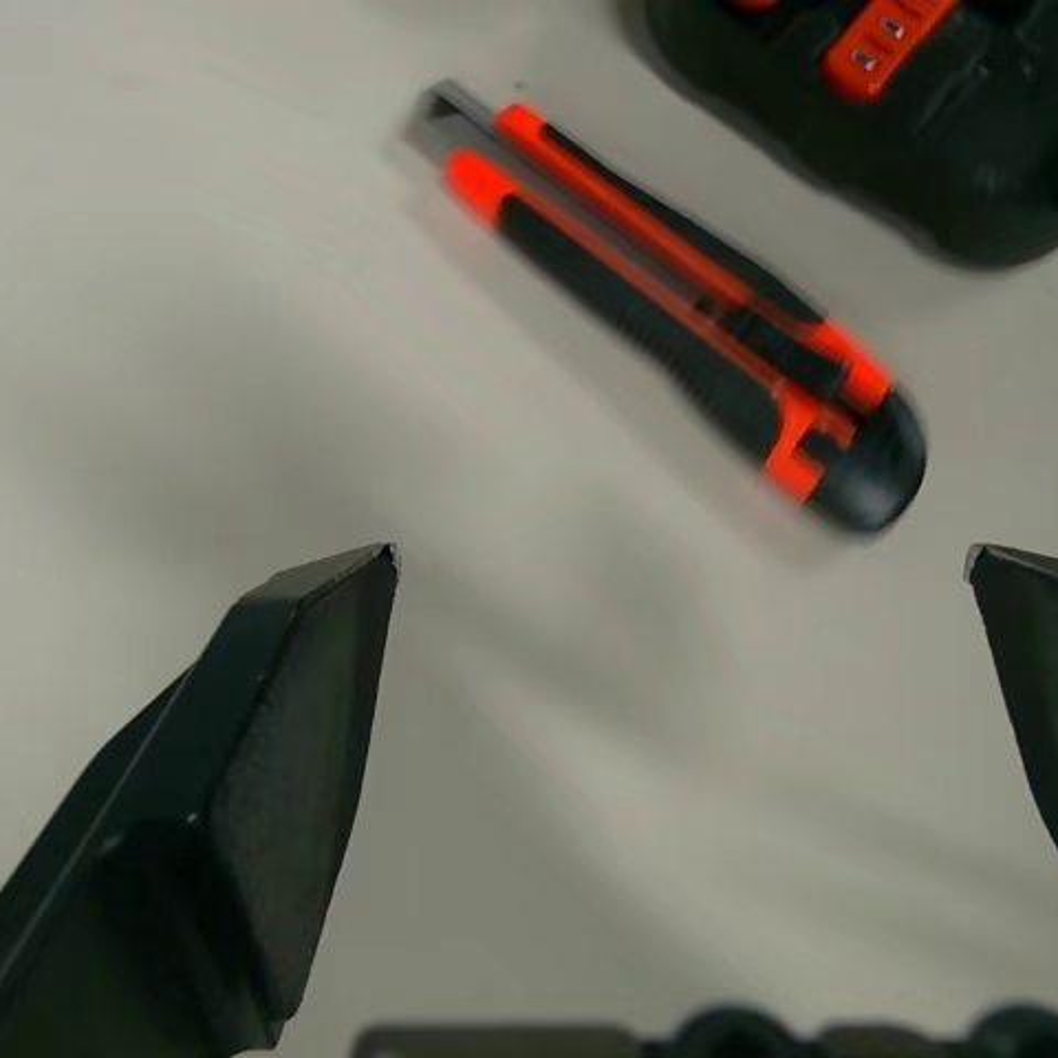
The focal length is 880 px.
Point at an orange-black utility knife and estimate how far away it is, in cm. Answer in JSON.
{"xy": [796, 391], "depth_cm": 19.8}
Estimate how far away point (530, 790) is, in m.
0.179
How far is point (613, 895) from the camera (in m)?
0.176
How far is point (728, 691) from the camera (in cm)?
19.1
